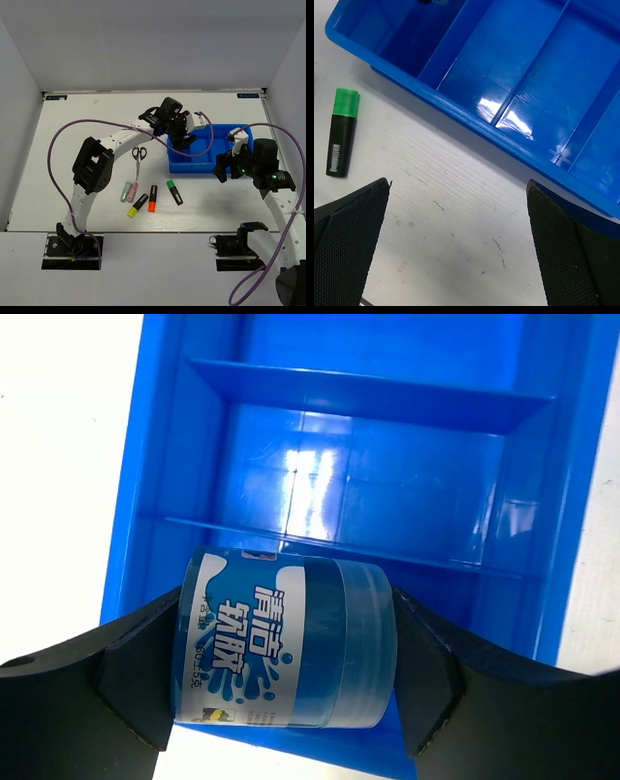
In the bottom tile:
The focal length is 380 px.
Find the distance between the round blue-and-white roll at (285, 645) and the camera. Use centimetres. Leave out the unit.
11.0

